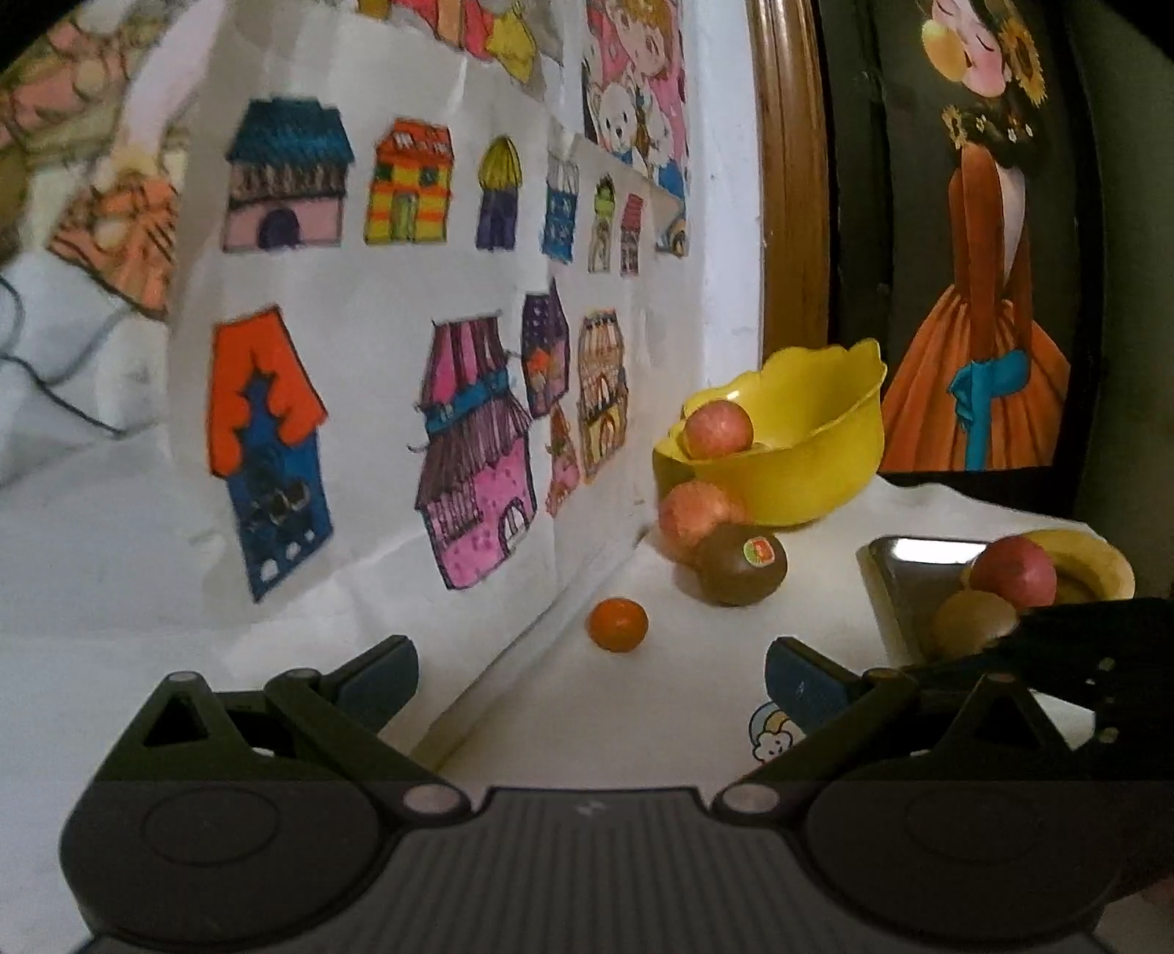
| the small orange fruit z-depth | 12.0 inches. |
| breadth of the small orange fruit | 1.4 inches. |
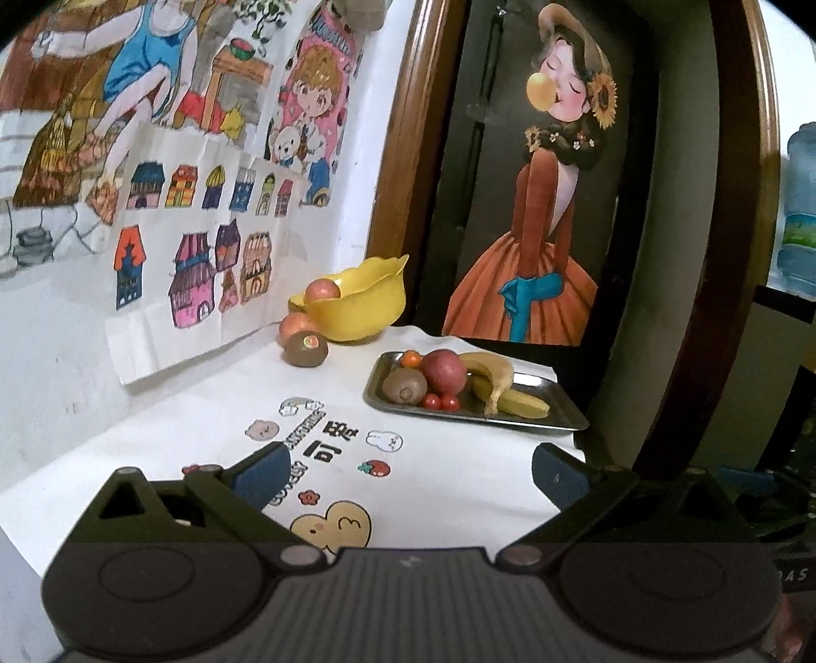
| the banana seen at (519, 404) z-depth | 19.6 inches. |
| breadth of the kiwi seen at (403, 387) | 2.2 inches. |
